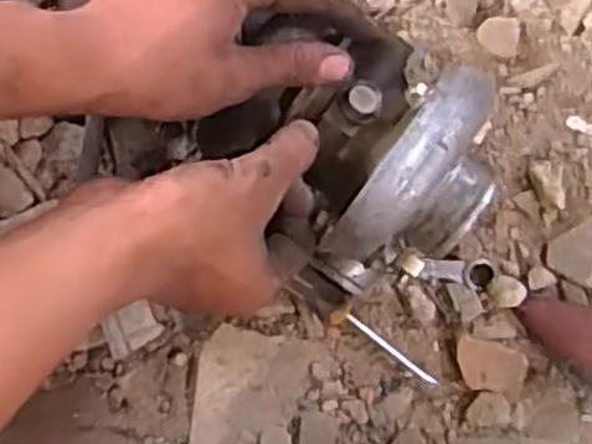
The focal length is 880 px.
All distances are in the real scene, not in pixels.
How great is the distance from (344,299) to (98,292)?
203 mm

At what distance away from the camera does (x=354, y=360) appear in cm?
53.7

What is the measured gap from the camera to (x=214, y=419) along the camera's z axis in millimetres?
529

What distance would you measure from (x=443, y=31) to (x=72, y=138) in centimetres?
25.4

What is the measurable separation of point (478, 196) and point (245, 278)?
0.130 metres

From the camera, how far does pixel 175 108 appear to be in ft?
1.254

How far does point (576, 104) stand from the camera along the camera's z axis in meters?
0.574

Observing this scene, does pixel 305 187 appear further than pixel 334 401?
No

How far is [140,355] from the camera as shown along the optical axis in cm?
53.4

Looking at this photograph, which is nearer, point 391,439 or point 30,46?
point 30,46

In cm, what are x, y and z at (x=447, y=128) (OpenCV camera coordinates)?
(7.1, -4.4, 41.0)

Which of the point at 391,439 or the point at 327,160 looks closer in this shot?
the point at 327,160

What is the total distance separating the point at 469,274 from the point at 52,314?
11.42 inches

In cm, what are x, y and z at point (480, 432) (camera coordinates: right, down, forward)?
(11.2, 12.7, 53.5)

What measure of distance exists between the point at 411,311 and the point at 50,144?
0.246 metres

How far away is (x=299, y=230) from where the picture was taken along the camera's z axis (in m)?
0.446

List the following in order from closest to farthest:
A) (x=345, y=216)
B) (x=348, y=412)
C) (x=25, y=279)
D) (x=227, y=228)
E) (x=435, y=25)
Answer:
(x=25, y=279), (x=227, y=228), (x=345, y=216), (x=348, y=412), (x=435, y=25)

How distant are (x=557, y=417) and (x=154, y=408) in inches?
9.62

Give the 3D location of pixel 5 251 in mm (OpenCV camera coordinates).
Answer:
(-116, 12, 348)

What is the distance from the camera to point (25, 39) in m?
0.346

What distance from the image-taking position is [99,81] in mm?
362

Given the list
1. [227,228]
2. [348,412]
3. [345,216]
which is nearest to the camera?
[227,228]

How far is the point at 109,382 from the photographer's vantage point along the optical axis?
53.2 centimetres
